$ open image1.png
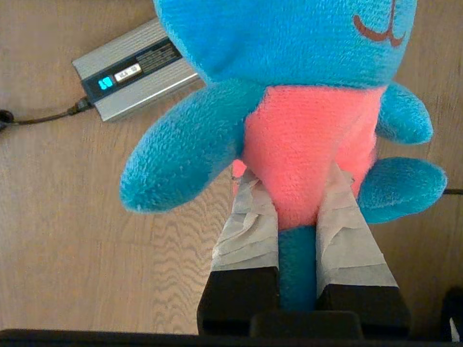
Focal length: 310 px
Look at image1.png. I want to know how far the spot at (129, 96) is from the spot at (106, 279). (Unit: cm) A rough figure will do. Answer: Around 34 cm, point to point.
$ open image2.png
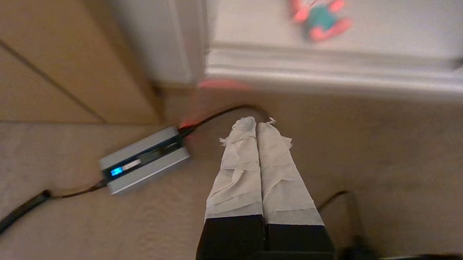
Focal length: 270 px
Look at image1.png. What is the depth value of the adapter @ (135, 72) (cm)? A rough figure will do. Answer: I'd say 48 cm.
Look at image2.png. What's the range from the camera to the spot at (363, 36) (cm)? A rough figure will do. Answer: That's 79 cm.
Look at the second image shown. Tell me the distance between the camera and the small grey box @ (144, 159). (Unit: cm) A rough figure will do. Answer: 68 cm.
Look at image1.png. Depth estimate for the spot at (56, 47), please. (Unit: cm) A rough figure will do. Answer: 54 cm from the camera.
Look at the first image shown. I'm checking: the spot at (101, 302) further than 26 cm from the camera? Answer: Yes.
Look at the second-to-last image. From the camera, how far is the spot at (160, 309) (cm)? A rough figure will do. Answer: About 60 cm from the camera.
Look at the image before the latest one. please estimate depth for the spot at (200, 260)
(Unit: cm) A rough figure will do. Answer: I'd say 57 cm.
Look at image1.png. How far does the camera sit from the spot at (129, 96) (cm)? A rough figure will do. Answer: Close to 49 cm.
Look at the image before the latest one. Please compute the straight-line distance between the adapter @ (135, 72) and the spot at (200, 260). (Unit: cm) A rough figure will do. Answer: Just about 33 cm.
